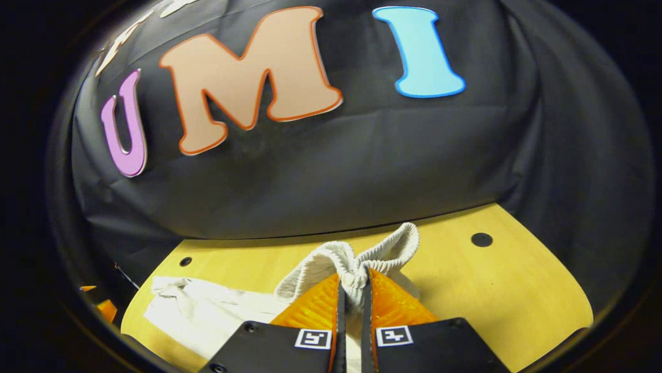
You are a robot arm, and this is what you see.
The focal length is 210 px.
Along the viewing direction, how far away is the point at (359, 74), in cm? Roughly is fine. Approximately 41 centimetres.
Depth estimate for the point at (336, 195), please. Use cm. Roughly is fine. It's roughly 57 centimetres from the lens.
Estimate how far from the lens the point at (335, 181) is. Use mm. Estimated at 547 millimetres.
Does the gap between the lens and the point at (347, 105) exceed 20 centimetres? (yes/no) Yes
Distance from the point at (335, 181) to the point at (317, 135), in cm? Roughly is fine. Somewhere around 15 centimetres.
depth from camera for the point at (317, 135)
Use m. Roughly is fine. The camera is 0.49 metres from the point at (317, 135).
